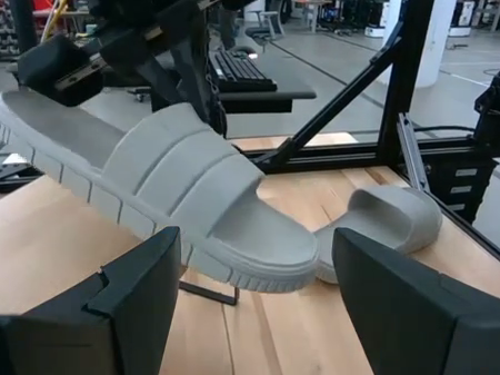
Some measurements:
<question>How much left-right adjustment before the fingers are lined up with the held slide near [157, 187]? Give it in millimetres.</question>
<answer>Left by 50 mm.</answer>
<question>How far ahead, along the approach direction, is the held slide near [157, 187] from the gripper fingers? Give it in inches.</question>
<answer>3.8 in.</answer>
